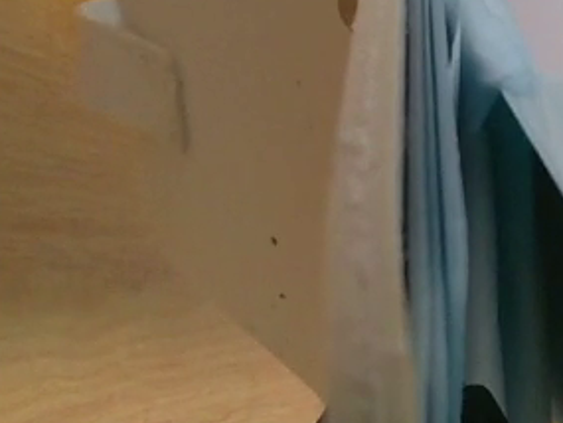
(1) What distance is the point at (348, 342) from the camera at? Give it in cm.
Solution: approximately 7.4 centimetres
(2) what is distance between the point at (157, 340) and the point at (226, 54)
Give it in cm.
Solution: approximately 22.5 centimetres
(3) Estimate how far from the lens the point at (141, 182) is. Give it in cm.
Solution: approximately 34.5 centimetres
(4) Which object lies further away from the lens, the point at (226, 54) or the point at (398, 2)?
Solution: the point at (226, 54)
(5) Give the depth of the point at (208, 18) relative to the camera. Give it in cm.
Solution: approximately 13.5 centimetres
